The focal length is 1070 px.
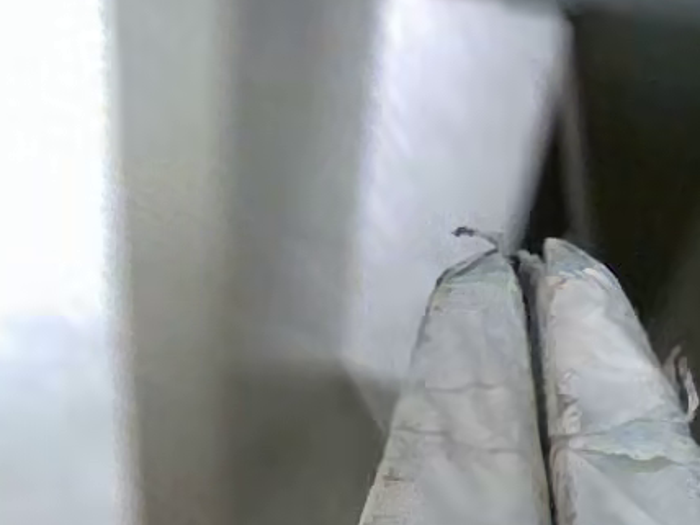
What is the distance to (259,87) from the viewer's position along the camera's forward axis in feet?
1.219

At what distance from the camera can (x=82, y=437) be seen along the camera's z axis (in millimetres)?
1110

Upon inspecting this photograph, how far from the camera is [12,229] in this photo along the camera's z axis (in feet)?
4.524

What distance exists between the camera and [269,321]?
486 millimetres

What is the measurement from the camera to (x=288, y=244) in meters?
0.510

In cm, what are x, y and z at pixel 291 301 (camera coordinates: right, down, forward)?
(-2.9, 2.1, 55.6)

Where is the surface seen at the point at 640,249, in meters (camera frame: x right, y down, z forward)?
(0.139, -0.006, 0.503)

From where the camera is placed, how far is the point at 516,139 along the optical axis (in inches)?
65.98

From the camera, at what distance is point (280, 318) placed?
1.717 feet

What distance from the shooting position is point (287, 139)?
1.505 ft

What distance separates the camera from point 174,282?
1.300 feet
